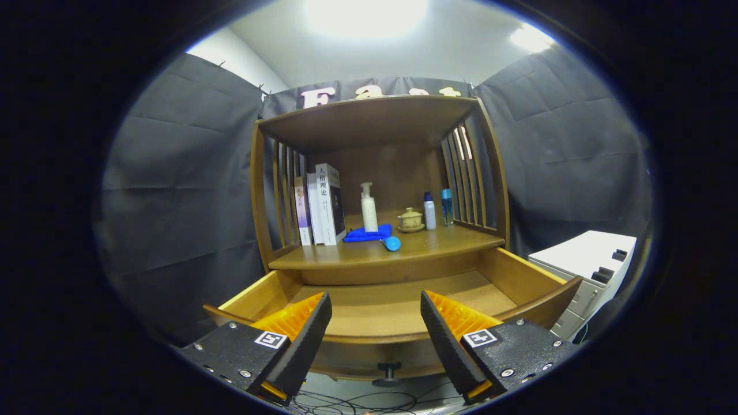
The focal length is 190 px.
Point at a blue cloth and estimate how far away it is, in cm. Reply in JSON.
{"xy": [357, 235], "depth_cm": 56.0}
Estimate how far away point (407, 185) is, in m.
0.69
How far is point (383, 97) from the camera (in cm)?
32.4
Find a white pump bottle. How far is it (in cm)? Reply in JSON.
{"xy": [367, 200], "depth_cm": 59.2}
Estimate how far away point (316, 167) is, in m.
0.52
